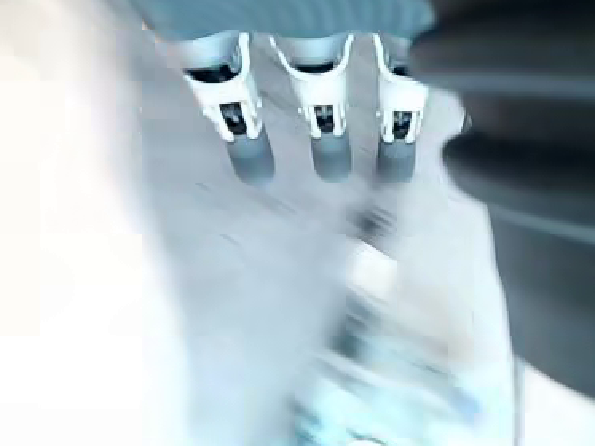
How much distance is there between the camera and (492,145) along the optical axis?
3.79 inches

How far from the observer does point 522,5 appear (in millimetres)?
79

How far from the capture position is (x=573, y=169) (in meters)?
0.08

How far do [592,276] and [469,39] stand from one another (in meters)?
0.06

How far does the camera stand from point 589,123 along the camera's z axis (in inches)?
3.13

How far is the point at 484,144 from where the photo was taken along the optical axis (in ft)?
0.32

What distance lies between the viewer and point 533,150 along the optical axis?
8.8 cm

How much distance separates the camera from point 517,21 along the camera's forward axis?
0.08 meters

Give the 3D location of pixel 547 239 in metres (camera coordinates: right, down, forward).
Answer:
(0.052, 0.003, 0.094)

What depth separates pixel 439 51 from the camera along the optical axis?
0.306ft

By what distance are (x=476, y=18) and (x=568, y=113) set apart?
0.081 feet

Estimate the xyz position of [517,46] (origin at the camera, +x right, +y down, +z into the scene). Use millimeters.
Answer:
(38, -30, 78)

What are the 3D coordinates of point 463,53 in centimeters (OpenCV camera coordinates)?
(3.1, -3.2, 8.7)

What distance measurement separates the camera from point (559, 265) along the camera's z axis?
9.8 cm

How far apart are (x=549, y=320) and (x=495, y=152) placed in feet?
0.22
